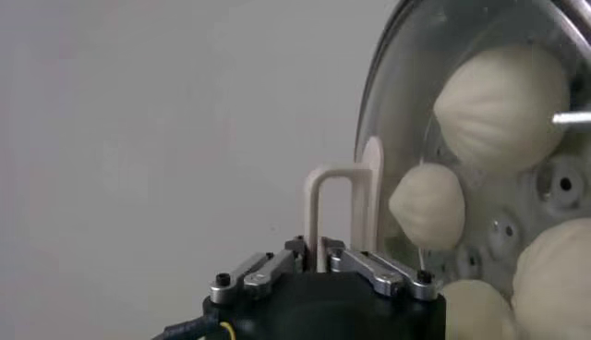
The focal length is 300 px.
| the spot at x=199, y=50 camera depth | 472 mm |
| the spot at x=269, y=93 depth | 487 mm |
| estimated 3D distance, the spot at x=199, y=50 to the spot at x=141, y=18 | 99 mm |
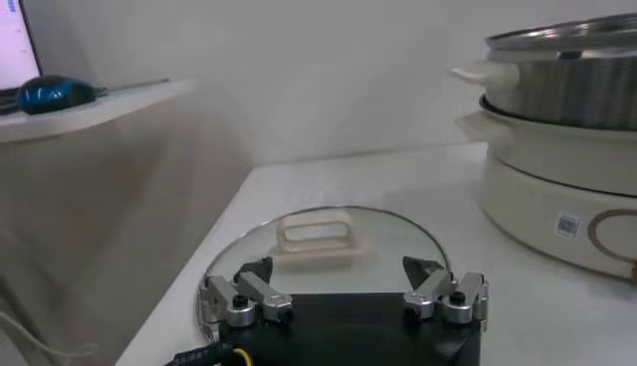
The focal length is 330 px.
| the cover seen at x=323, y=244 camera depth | 363 mm |
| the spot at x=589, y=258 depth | 302 mm |
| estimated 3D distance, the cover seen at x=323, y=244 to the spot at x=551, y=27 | 425 mm |
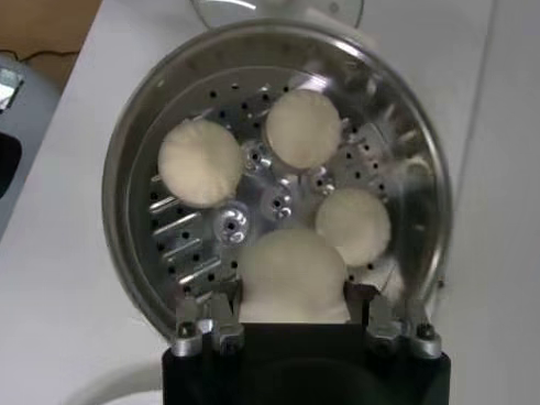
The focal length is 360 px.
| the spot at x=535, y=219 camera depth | 583 mm |
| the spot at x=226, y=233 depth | 347 mm |
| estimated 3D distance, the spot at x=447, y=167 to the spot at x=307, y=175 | 131 mm |
